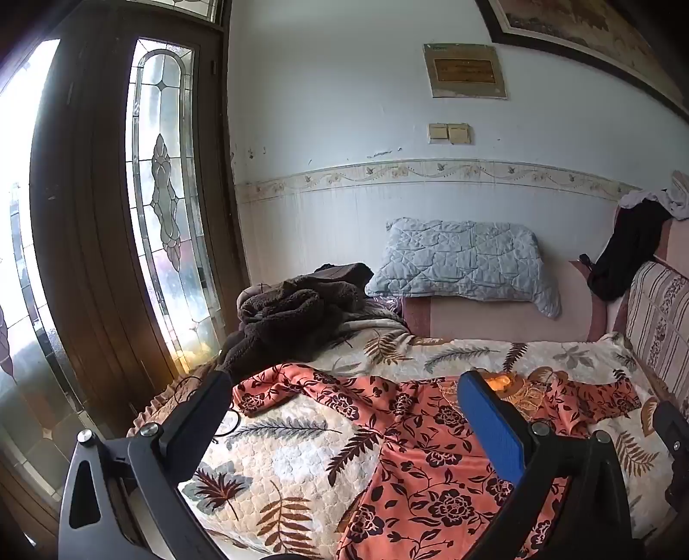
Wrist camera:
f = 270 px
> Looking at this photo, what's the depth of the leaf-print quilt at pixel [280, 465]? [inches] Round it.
16 inches
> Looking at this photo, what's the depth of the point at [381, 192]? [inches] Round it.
41 inches
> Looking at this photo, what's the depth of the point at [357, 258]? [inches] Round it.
47 inches
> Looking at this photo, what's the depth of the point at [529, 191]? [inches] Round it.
32 inches
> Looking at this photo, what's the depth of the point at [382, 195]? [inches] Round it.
41 inches
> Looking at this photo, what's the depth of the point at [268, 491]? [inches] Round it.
14 inches
